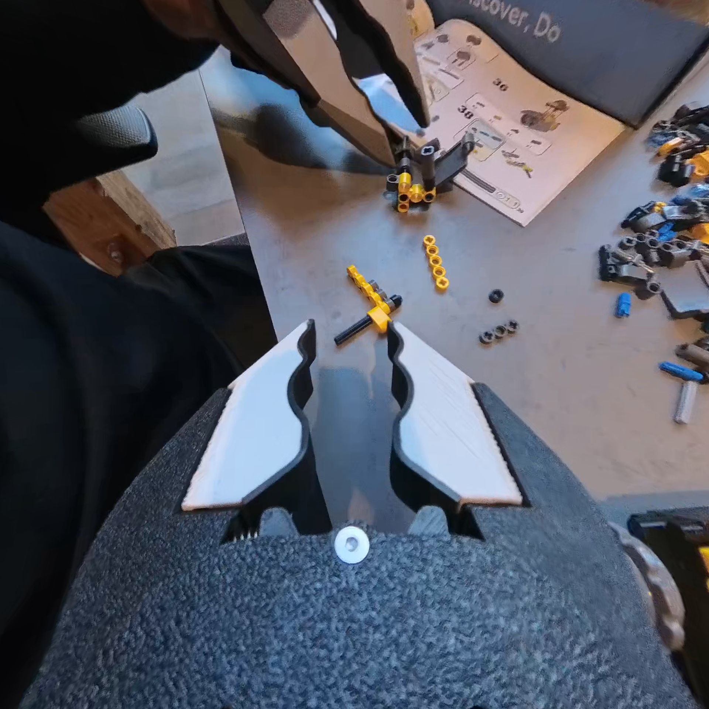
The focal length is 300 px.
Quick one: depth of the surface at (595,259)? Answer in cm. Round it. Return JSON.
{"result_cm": 19}
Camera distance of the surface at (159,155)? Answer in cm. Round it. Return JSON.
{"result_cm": 120}
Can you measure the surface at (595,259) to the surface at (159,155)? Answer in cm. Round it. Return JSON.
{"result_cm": 157}
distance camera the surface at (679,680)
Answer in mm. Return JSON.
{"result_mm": 41}
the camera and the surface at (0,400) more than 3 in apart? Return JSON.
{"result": true}
